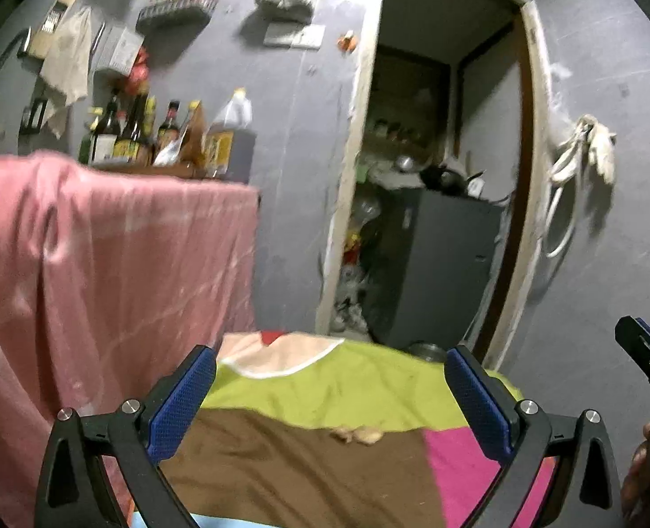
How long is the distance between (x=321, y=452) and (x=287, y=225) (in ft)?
1.97

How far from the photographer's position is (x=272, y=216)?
73.2 cm

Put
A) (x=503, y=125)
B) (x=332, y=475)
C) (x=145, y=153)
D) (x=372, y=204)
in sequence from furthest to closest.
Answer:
(x=372, y=204) > (x=503, y=125) > (x=145, y=153) > (x=332, y=475)

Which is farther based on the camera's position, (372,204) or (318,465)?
(372,204)

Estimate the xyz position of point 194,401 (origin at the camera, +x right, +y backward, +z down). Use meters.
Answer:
(-0.049, -0.083, 0.051)

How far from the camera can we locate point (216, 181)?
15.74 inches

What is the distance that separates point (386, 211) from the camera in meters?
1.53

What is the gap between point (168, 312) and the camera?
0.27 metres

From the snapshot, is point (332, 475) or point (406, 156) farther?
point (406, 156)

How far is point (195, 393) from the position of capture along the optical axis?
8.5cm

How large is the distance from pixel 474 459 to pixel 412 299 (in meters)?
1.01

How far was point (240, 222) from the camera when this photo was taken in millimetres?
513

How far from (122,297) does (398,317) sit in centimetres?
117.5

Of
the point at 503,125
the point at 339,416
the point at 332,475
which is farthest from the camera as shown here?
the point at 503,125

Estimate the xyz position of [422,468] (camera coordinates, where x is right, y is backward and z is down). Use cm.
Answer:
(10.2, -21.3, 21.4)

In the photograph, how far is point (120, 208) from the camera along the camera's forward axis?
0.532ft

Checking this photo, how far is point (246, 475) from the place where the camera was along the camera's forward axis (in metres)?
0.18

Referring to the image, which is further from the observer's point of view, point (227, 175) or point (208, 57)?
point (208, 57)

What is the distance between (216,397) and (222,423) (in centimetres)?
4.0

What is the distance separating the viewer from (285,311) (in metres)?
0.80

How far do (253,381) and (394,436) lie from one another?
18.4cm

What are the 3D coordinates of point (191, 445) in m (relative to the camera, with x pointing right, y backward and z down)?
(-0.123, -0.186, 0.165)

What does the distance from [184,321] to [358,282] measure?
1.47 meters
